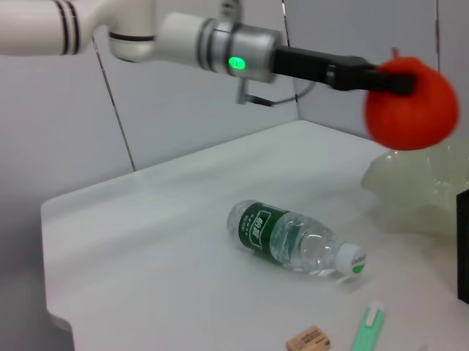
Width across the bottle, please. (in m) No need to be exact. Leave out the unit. 0.06
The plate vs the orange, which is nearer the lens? orange
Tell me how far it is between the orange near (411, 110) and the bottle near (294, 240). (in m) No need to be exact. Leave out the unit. 0.18
